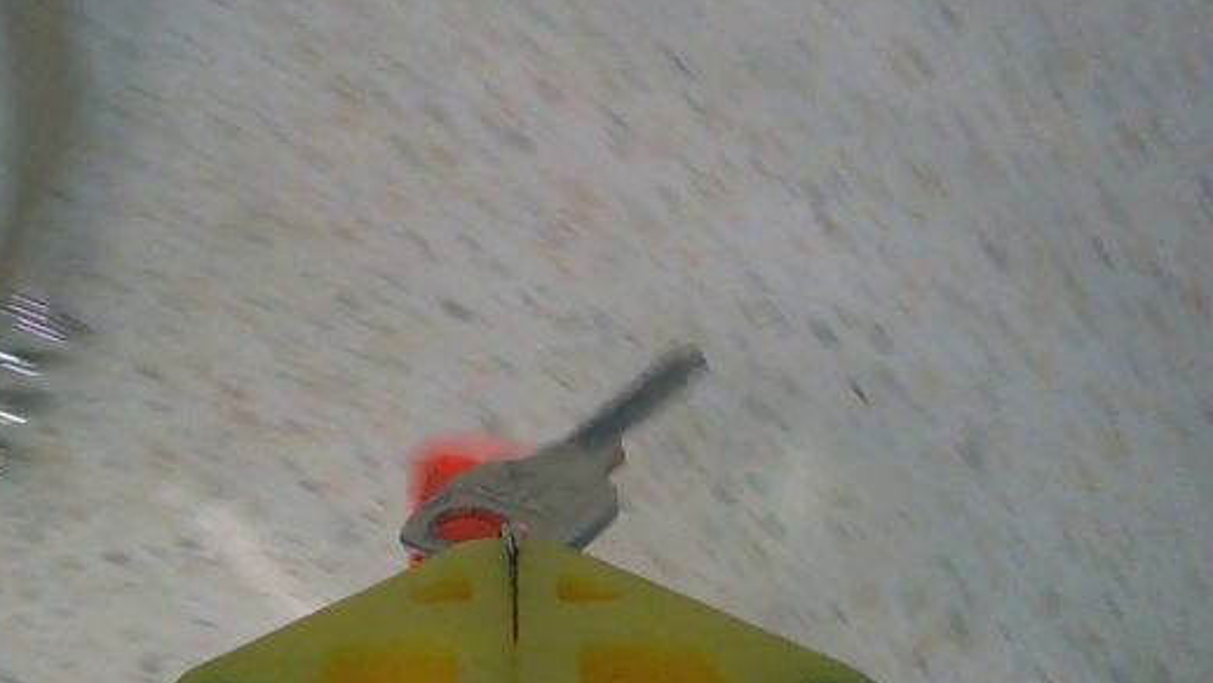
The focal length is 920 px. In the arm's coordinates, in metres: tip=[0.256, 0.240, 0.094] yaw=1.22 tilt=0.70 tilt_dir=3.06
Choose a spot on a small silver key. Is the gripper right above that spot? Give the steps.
Small silver key: pixel (559, 496)
Going straight down, the gripper lands at: (612, 525)
Offset right in the picture ≈ 0.000 m
Offset up in the picture ≈ 0.008 m
Picture right, in the arm's axes = (cos(yaw), sin(yaw)) = (cos(1.22), sin(1.22)) = (0.344, 0.939)
Picture up, in the arm's axes = (-sin(yaw), cos(yaw)) = (-0.939, 0.344)
Move = offset right × picture right + offset up × picture up = 0.000 × (0.344, 0.939) + 0.008 × (-0.939, 0.344) = (-0.008, 0.003) m
Goal = tip + move = (0.256, 0.240) + (-0.008, 0.003) = (0.248, 0.243) m
Length of the move = √((-0.008)² + 0.003²) = 0.009 m
Lined up (within 0.02 m)? 0.009 < 0.02, so yes
